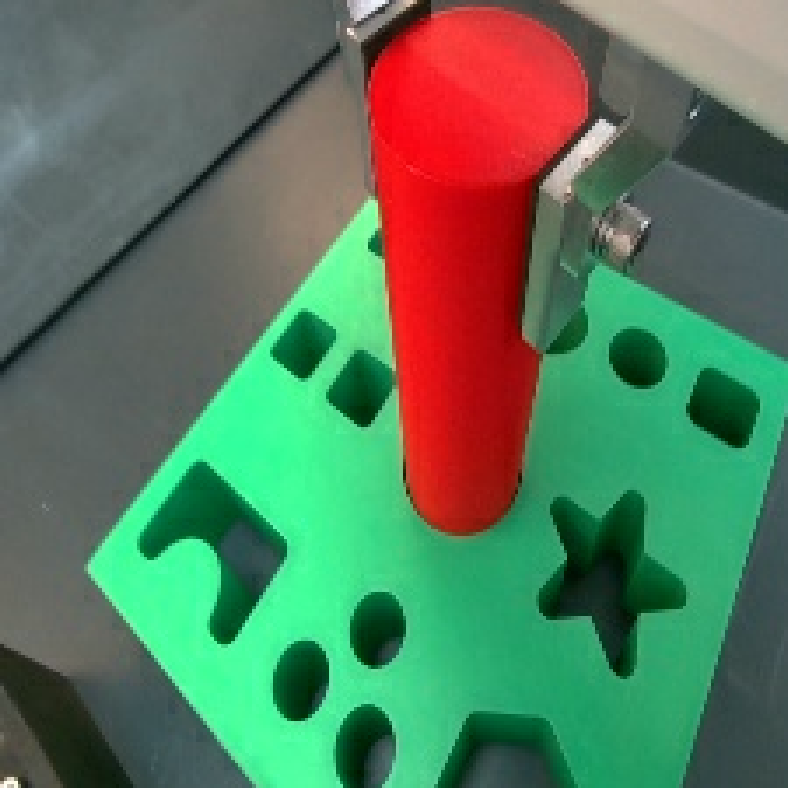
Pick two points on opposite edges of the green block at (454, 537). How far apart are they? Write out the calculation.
Physical size ≈ 24.2 cm
Edge pixels: (170, 456), (729, 616)
Size in pixels = √((729 − 170)² + (616 − 456)²) = 581 px
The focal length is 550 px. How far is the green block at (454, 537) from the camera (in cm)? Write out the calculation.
Depth = focal length × physical size ÷ size in pixels = 550 × 24.2 ÷ 581 = 22.9 cm
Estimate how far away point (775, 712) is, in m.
0.227
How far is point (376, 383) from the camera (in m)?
0.284
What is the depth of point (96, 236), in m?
0.383
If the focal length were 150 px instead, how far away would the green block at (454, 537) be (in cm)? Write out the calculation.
Depth = focal length × physical size ÷ size in pixels = 150 × 24.2 ÷ 581 = 6.2 cm
